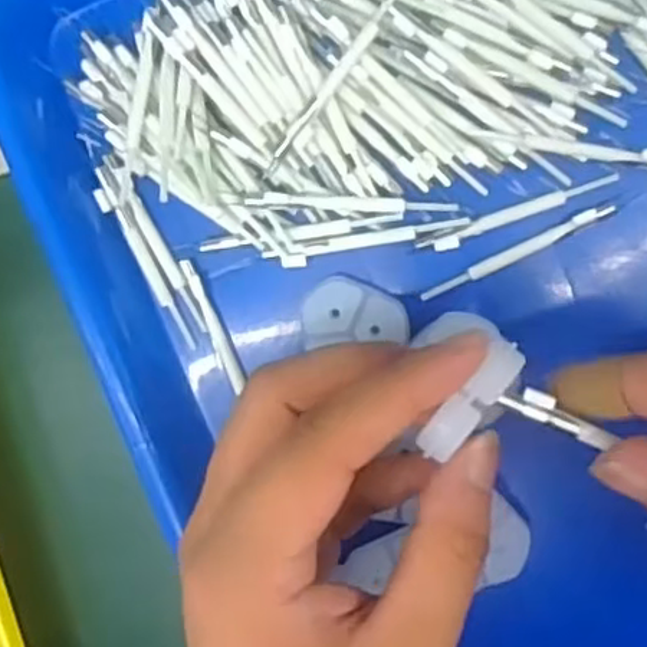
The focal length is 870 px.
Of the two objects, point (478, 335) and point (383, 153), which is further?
point (383, 153)

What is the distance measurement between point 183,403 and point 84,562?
0.084 meters

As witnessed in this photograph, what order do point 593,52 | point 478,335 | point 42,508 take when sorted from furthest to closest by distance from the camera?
point 42,508 > point 593,52 > point 478,335

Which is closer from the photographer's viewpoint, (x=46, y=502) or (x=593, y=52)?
(x=593, y=52)

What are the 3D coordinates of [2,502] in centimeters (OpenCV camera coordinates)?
(-11.5, 6.4, 32.1)

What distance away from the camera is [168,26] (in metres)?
0.278

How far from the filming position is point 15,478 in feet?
1.068

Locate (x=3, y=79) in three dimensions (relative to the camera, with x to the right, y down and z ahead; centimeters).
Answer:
(-10.5, -8.0, 28.5)

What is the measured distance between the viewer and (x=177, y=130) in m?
0.284

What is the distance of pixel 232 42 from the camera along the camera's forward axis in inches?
11.04

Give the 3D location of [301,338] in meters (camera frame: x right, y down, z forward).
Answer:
(-0.007, 0.005, 0.300)

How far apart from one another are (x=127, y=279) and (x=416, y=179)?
10.6 centimetres

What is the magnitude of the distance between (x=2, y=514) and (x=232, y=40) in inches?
7.32

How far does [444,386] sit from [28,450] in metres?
0.181

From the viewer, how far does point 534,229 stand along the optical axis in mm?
290

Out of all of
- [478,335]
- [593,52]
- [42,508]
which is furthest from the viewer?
[42,508]

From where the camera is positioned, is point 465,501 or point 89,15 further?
point 89,15

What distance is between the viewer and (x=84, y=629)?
0.341 meters

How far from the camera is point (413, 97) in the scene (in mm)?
282

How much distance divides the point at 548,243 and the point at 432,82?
0.067 meters

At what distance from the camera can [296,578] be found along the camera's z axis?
0.218 meters

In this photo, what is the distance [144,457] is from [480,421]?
4.74 inches

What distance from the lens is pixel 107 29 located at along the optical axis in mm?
298
